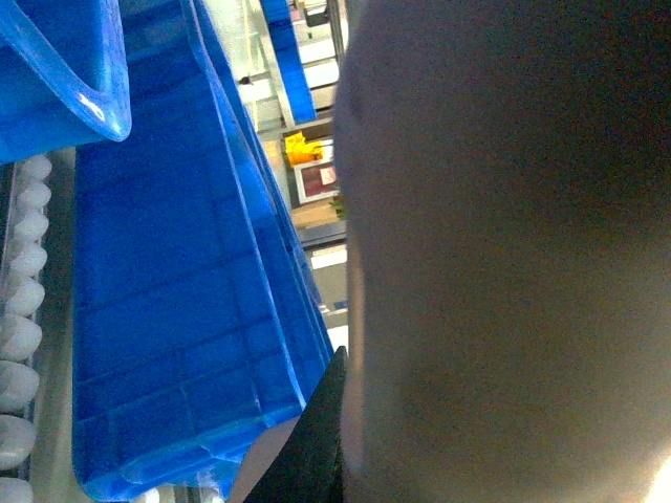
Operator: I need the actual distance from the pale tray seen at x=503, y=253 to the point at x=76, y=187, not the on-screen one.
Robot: 0.465 m
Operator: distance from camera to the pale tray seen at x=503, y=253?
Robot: 0.044 m
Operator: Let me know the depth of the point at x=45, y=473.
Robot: 0.288 m
